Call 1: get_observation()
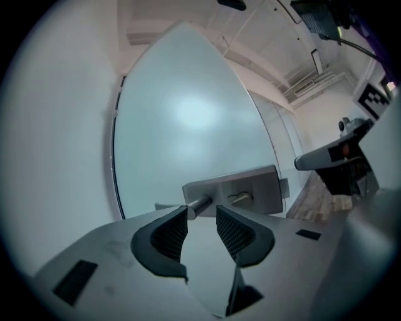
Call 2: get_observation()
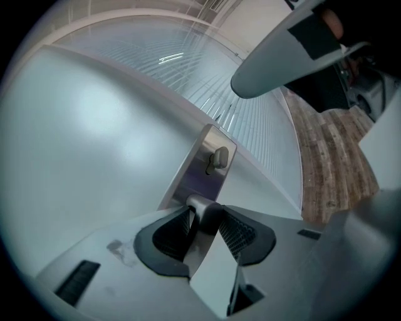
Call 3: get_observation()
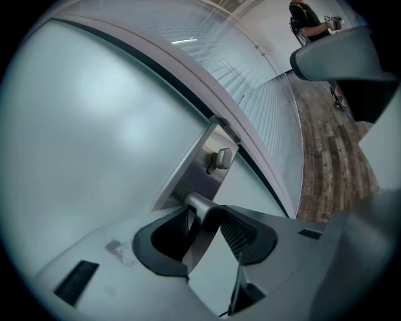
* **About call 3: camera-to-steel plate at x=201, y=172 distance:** 12.2 cm.
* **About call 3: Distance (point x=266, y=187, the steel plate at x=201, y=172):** 26.0 cm.
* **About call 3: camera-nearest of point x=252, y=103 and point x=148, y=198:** Point x=148, y=198.
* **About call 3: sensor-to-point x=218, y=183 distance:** 13.0 cm.
